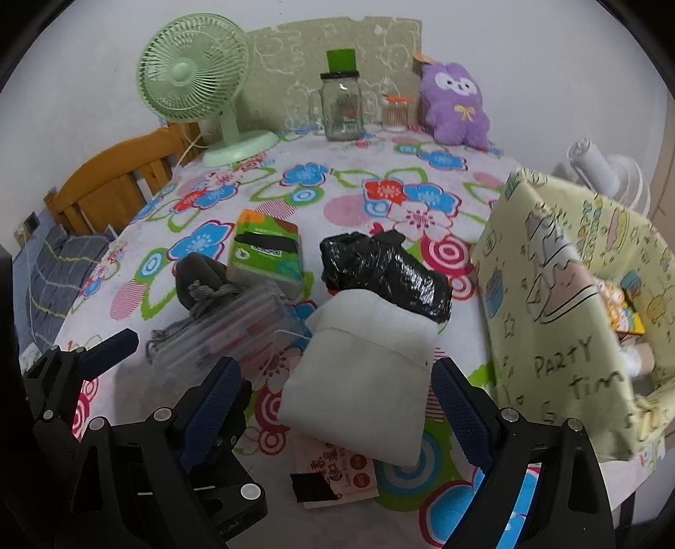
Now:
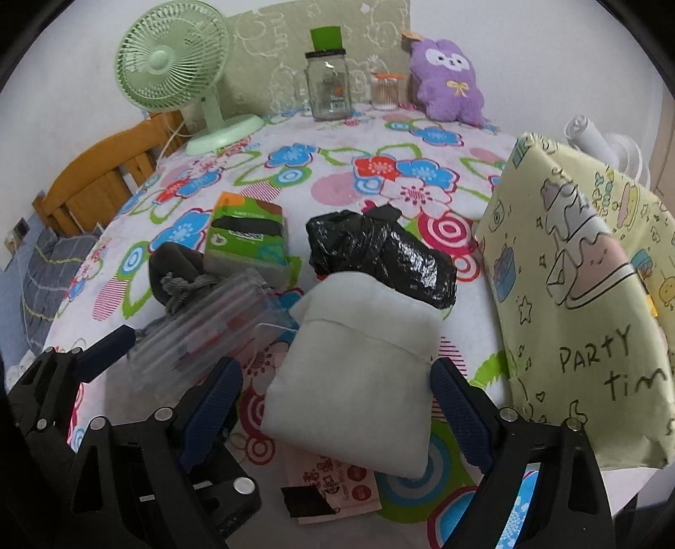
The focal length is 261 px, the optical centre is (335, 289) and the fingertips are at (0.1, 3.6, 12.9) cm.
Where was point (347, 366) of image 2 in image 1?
[353, 368]
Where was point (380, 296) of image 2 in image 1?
[383, 310]
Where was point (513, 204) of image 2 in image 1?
[503, 232]
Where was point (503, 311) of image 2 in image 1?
[492, 326]
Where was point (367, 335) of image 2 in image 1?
[371, 343]
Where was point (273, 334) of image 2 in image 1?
[288, 340]
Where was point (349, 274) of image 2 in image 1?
[357, 291]
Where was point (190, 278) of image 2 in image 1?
[215, 287]
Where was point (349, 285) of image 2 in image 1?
[357, 300]
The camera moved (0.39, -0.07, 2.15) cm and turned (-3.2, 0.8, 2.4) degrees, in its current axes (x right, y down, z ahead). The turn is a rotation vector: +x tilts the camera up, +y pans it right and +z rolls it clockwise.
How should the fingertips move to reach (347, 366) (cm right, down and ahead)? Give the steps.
Same point in image 1: (353, 368)
Lens distortion: small
With the camera's turn undone = (353, 368) rotated by (3.2, -0.8, -2.4) degrees = (352, 352)
Disparity in y = 352 - 366 = -14 px
Pixels from centre = 352 - 289 = 63 px
Depth = (focal length * move down - pixels from centre * move ahead) / disparity = (261 * (-0.07) - 63 * 2.15) / (-14) = (-18.27 - 135.45) / (-14) = -153.72 / (-14) = 11.0 cm
Right of the camera = (x - centre x) * depth / focal length = (347 - 335) * 11.0 / 261 = 0.5 cm
Down from the camera = (y - centre y) * depth / focal length = (366 - 289) * 11.0 / 261 = 3.2 cm
From the fingertips = (right, down, depth) - fingertips = (0.5, 3.2, 11.0) - (0.1, 3.6, 12.9) = (0.4, -0.4, -1.9) cm
Between the fingers? yes
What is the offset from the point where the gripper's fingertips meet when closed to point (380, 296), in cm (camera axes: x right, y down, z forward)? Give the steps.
Same point in image 1: (383, 310)
Lens distortion: small
With the camera's turn undone = (383, 310) rotated by (3.2, -0.8, -2.4) degrees = (380, 293)
Disparity in y = 293 - 296 = -3 px, too small to triangulate
Depth by eye: about 12.7 cm
Right of the camera = (x - centre x) * depth / focal length = (380 - 335) * 12.7 / 261 = 2.2 cm
Down from the camera = (y - centre y) * depth / focal length = (296 - 289) * 12.7 / 261 = 0.3 cm
From the fingertips = (right, down, depth) - fingertips = (2.2, 0.3, 12.7) - (0.1, 3.6, 12.9) = (2.1, -3.3, -0.2) cm
Between the fingers? no
